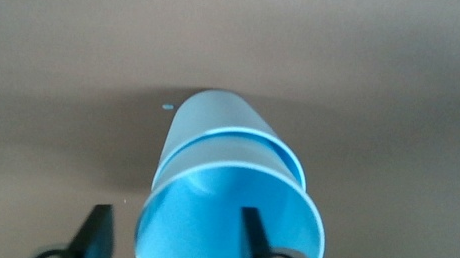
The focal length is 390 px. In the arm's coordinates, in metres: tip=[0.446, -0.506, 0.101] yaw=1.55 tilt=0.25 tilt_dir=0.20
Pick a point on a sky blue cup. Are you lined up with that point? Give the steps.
Sky blue cup: at (224, 163)
Going straight down, the gripper lands at: (175, 134)
Error right in the image ≈ 0.020 m
Error up in the image ≈ 0.040 m (as if seen from straight overhead; perspective puts the point's pixel below the landing spot)
Image right, in the arm's axes = (cos(yaw), sin(yaw)) = (cos(1.55), sin(1.55)) = (0.021, 1.000)
Image up, in the arm's axes = (-sin(yaw), cos(yaw)) = (-1.000, 0.021)
Move = error right · image right + error up · image up = 0.020 · (0.021, 1.000) + 0.040 · (-1.000, 0.021) = (-0.040, 0.021) m
Goal = tip + move = (0.446, -0.506) + (-0.040, 0.021) = (0.406, -0.485) m
Distance to move = √((-0.040)² + 0.021²) = 0.045 m
Lined up (within 0.02 m)? 0.045 ≥ 0.02, so no
